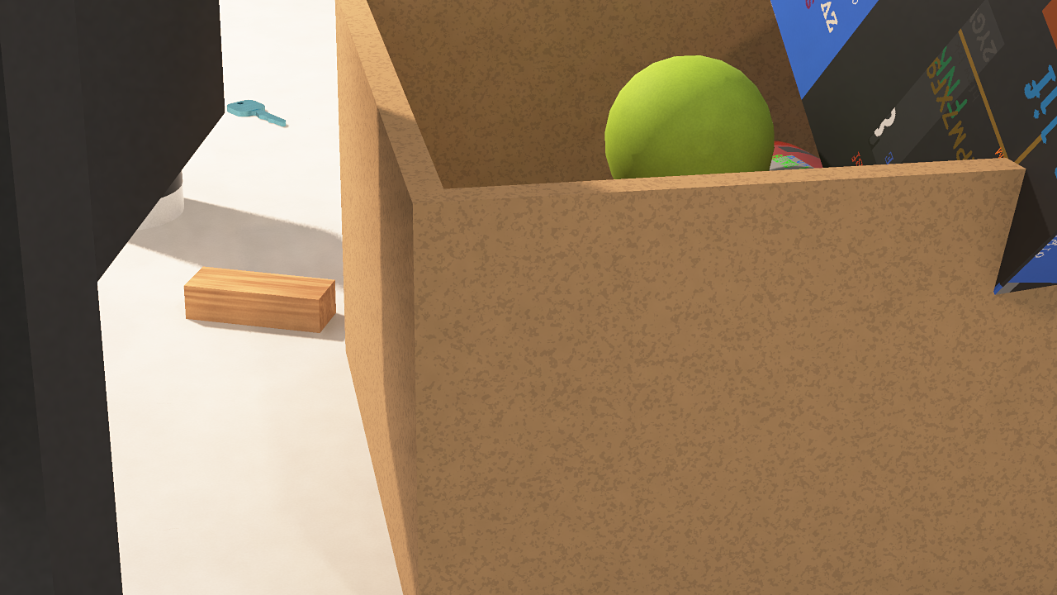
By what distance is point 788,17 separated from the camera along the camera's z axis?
0.816 m

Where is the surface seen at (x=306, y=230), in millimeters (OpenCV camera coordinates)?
(-117, -35, 1080)

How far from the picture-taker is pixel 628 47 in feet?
2.945

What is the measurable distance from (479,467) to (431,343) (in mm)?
49

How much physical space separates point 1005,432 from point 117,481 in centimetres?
35.1

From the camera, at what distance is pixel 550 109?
0.902 meters

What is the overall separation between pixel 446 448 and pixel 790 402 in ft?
0.386

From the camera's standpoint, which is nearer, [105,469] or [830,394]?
[105,469]

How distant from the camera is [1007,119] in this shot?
68.4cm

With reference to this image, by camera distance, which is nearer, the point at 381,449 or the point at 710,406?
the point at 710,406

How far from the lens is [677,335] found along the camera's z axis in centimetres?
67.6

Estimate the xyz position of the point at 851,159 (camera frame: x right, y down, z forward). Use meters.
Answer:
(0.122, -0.052, 0.772)

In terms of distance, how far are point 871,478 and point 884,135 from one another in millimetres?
129

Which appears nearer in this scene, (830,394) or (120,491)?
(830,394)

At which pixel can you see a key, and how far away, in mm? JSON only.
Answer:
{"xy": [253, 110], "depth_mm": 1253}

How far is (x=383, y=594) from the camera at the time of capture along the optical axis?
29.54 inches

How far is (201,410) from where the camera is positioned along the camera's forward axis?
88.6 centimetres

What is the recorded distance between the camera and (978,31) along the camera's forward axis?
699 millimetres
